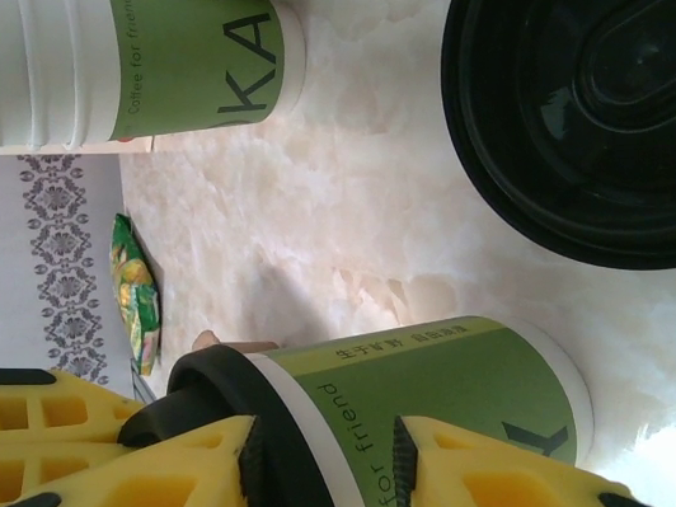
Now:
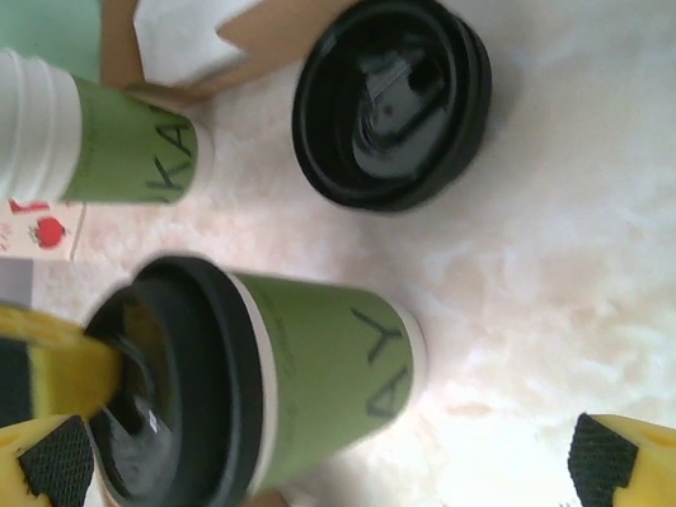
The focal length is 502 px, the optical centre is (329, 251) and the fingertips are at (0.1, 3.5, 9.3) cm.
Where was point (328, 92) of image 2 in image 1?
out of view
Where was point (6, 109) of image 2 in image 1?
[6, 32]
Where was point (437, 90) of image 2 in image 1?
out of view
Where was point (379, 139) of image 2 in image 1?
[610, 111]
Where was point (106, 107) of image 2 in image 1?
[150, 8]
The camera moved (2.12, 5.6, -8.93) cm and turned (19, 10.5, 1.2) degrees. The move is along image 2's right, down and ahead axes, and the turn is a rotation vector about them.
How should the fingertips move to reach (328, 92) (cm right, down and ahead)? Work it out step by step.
Same point in image 1: out of view, so can't triangulate
Depth by eye ≈ 23.4 cm
Right of the camera = (x - centre x) * depth / focal length = (328 - 329) * 23.4 / 502 = 0.0 cm
Down from the camera = (y - centre y) * depth / focal length = (92 - 251) * 23.4 / 502 = -7.4 cm
From the fingertips = (right, down, depth) - fingertips = (0.0, -7.4, 23.4) - (0.1, 3.5, 9.3) = (-0.1, -10.9, 14.1) cm
If I closed now, would that point be between the fingertips? no
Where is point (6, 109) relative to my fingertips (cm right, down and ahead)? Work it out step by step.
Same point in image 1: (6, 32)
Lens distortion: small
Without the rotation = (6, 32) rotated by (-19, -10.5, -1.2) degrees = (-109, 202)
Disparity in x = -109 - 6 = -115 px
Pixels from centre = -109 - 329 = -438 px
Depth = (focal length * move right - pixels from centre * move ahead) / disparity = (502 * 2.12 - (-438) * (-8.93)) / (-115) = (1064.24 - 3911.34) / (-115) = -2847.1 / (-115) = 24.8 cm
Right of the camera ≈ -16.2 cm
Down from the camera ≈ -7.1 cm
From the fingertips = (right, down, depth) - fingertips = (-16.2, -7.1, 24.8) - (0.1, 3.5, 9.3) = (-16.3, -10.6, 15.5) cm
If I closed now, would that point be between the fingertips? no
